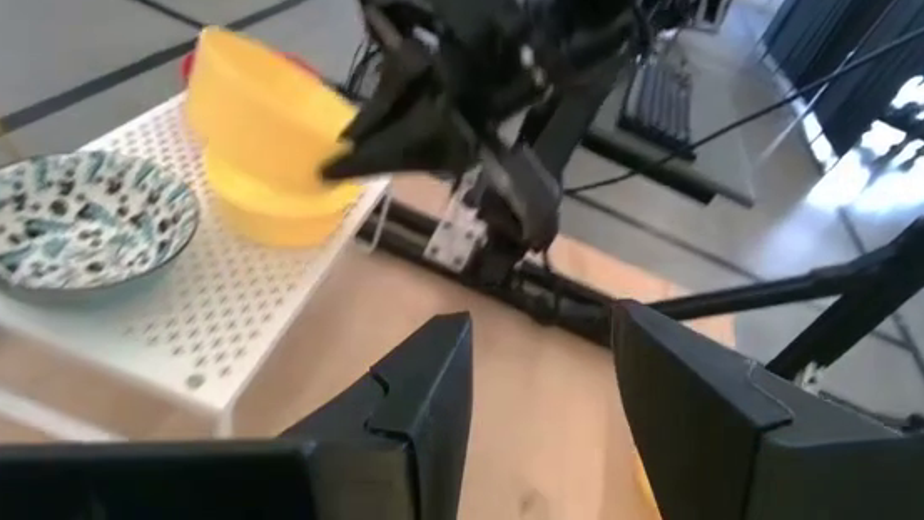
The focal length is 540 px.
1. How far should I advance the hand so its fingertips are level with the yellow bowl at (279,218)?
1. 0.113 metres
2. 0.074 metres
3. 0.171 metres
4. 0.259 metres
4
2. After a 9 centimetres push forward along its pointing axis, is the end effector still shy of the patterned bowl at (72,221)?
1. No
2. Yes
2
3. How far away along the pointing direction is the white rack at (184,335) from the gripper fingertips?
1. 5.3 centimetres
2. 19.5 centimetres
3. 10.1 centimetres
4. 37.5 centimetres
2
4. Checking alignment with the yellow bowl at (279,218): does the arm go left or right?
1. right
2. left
2
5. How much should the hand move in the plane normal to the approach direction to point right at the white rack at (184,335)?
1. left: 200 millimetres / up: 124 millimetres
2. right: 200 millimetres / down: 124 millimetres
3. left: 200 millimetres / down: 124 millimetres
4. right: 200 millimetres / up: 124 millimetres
3
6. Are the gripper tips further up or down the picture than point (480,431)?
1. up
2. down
1
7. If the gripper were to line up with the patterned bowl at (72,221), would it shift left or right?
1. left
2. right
1
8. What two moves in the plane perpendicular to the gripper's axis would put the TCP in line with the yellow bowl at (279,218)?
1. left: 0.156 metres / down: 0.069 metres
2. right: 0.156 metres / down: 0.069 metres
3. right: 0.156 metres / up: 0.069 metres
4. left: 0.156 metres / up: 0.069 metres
1
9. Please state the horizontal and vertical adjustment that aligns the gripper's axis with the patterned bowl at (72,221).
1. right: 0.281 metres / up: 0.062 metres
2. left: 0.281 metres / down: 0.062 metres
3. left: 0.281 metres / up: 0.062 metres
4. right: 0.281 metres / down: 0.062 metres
2
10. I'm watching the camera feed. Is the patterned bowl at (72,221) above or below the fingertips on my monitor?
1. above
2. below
1
